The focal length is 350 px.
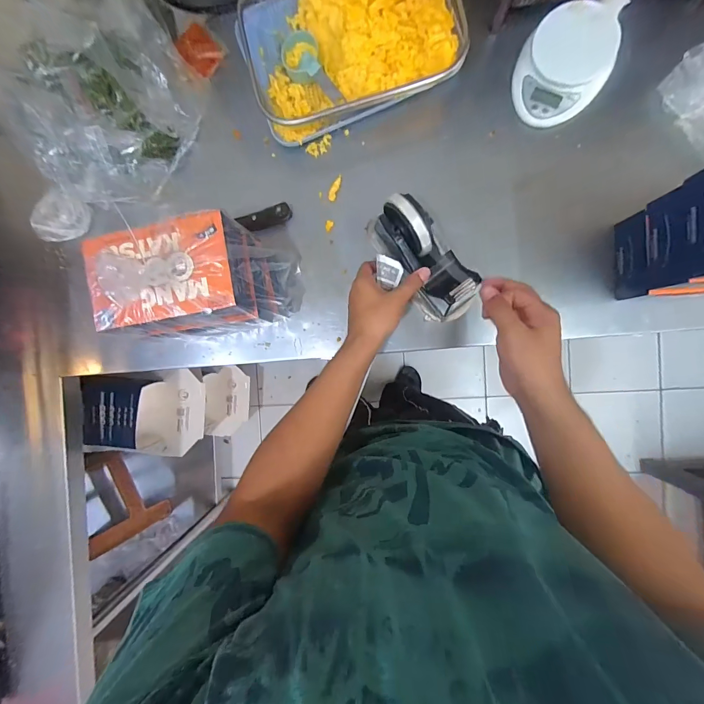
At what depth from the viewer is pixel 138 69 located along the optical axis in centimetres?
51.0

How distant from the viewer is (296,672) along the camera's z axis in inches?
6.26

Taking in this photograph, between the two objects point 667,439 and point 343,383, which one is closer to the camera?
point 343,383

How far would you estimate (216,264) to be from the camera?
38.3 centimetres

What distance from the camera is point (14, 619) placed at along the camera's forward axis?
0.688 metres

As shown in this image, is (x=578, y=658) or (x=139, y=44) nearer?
(x=578, y=658)

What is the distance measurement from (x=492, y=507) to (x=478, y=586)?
91mm

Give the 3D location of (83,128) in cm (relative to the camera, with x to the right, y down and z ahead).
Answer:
(-41.2, -34.0, 53.1)

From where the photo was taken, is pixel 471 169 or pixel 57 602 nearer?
pixel 471 169

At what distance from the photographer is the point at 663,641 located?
200 millimetres

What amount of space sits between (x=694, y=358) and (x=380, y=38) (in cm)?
159.3

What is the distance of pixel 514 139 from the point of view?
54.2 centimetres

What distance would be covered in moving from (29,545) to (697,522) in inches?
80.14

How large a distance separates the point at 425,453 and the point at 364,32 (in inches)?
21.76

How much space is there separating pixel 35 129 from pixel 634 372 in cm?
182.9

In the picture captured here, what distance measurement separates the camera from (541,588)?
215 millimetres

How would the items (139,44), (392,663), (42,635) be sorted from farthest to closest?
(42,635), (139,44), (392,663)

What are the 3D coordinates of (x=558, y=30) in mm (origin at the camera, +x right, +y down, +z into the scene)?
(279, -435, 501)

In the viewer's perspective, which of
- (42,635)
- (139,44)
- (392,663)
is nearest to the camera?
(392,663)

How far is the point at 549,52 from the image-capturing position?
506 millimetres

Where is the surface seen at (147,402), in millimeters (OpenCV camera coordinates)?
(-608, 153, 1015)

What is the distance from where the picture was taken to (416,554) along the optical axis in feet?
0.798

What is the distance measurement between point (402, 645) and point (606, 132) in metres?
0.689
